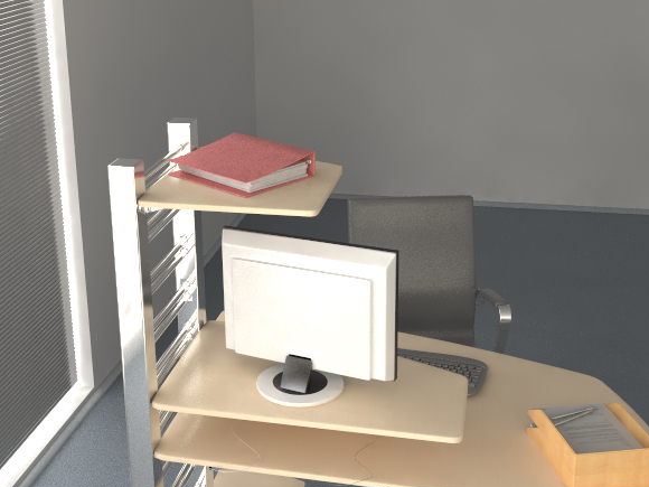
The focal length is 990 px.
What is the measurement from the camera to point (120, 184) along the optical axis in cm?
252

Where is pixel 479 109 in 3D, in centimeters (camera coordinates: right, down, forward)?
(106, -92, 689)

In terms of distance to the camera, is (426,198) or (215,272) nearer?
(426,198)

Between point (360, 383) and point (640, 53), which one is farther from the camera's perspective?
point (640, 53)

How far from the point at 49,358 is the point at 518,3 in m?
4.00

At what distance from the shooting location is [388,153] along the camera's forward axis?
23.3 ft

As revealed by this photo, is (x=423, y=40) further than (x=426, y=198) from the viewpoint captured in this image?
Yes

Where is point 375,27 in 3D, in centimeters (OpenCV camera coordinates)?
(35, -149, 681)

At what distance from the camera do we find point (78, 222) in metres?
4.25

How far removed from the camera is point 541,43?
21.9ft

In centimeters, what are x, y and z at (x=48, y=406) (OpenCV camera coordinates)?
(-118, 70, 423)

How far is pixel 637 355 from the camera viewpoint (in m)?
4.98

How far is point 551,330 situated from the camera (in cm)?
523

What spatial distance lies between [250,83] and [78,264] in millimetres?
2959

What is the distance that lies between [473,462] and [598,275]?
133 inches

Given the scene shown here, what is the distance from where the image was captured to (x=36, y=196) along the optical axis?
3.97m

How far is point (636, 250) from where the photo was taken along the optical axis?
6.29 m

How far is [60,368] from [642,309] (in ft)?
10.1

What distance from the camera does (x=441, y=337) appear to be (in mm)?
3997

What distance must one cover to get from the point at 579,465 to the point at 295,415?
723 mm

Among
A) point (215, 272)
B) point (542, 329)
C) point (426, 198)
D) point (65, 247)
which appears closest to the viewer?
point (426, 198)

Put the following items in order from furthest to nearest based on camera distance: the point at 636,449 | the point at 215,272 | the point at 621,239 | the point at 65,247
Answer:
the point at 621,239 → the point at 215,272 → the point at 65,247 → the point at 636,449

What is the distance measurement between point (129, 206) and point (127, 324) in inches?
13.3
